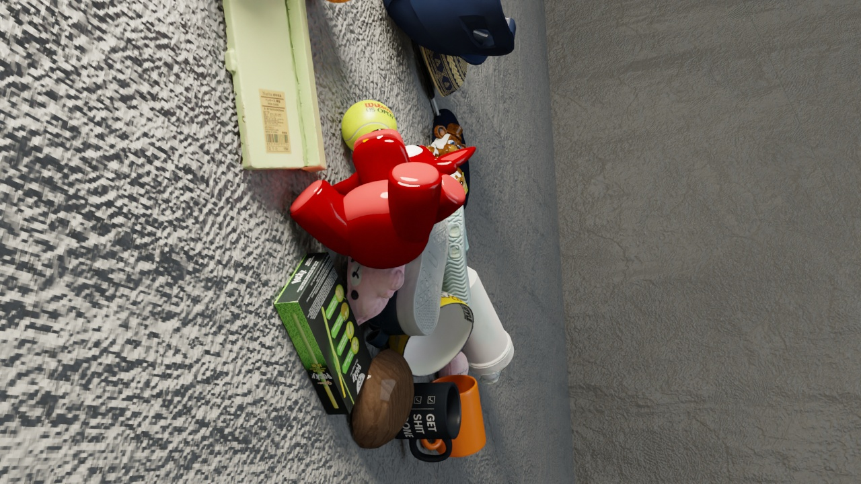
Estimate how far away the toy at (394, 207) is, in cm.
65.3
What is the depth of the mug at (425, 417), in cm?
80.1
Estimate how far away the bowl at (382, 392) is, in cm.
71.7
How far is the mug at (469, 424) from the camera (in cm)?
91.1
